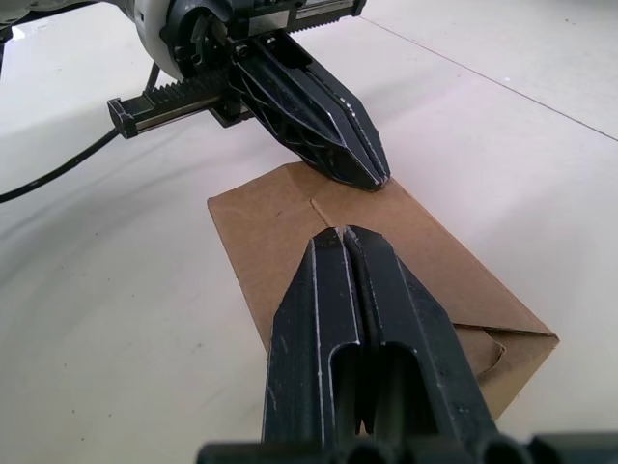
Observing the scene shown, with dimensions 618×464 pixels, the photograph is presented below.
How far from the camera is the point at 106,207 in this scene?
242 mm

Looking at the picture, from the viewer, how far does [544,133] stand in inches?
9.25

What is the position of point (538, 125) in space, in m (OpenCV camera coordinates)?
(0.146, -0.067, 0.241)

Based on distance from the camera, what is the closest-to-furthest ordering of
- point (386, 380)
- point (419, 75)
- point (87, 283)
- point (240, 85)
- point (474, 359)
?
point (386, 380) < point (474, 359) < point (240, 85) < point (87, 283) < point (419, 75)

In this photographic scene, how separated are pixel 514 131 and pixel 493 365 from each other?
0.20 metres

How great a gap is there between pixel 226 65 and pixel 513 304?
0.426ft

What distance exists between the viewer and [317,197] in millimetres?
138

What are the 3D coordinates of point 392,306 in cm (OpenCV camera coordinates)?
(1.4, 1.3, 6.4)

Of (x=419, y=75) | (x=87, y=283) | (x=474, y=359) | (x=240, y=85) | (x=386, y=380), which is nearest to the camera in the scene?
(x=386, y=380)

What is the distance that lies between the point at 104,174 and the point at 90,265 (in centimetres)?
7.8

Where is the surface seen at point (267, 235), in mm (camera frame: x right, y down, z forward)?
(-15, 2, 130)

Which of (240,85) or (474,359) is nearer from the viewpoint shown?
(474,359)

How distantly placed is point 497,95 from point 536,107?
0.091 feet

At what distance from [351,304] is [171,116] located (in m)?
0.12

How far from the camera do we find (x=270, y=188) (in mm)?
147

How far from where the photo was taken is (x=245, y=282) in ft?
0.38

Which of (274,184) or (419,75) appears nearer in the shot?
(274,184)

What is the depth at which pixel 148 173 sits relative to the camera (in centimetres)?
25.7

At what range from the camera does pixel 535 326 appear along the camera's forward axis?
9.0 cm

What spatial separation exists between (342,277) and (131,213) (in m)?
0.20

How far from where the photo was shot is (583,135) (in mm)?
229

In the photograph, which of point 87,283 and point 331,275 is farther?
point 87,283

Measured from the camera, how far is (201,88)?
14.9 centimetres
